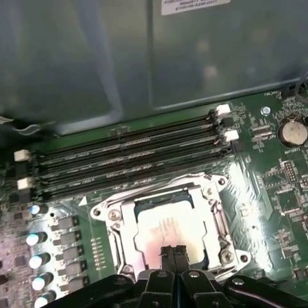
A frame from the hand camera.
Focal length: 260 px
Give me the range from the camera to the spot at <192, 283>. A rough figure will do. Tell me briefly.
=> Somewhere near 4 in.
Give me the range from the camera to the spot at <171, 68>. A rough figure will do. Tell me briefly.
=> Somewhere near 6 in.
Give me the range from the camera to the cpu at <162, 226>. A rough figure will do. Tell me briefly.
=> Somewhere near 7 in.
Give me the range from the camera to the spot at <59, 295>. A rough figure will do. Tell me briefly.
=> Somewhere near 7 in.
Give me the range from the camera to the spot at <294, 193>. A rough figure will do. Tell me briefly.
=> Somewhere near 7 in.
Give me the range from the camera to the spot at <66, 55>. A rough figure will do. Tell me briefly.
=> Somewhere near 5 in.
What depth does the camera see the spot at <233, 131> at? A rough figure will do. Tell me briefly.
=> 7 in.
What depth would a depth sensor at the camera report for the spot at <118, 130>? A rough figure will do. Tell me briefly.
=> About 8 in.
